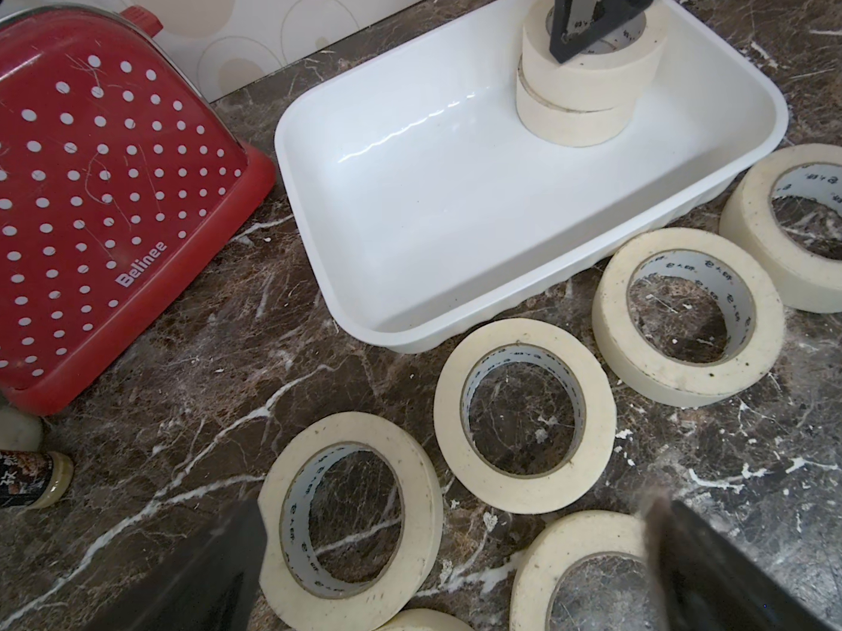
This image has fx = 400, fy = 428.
Query: Are my fingertips within 0.2 metres of the roll at column 835, row 177?
Result: No.
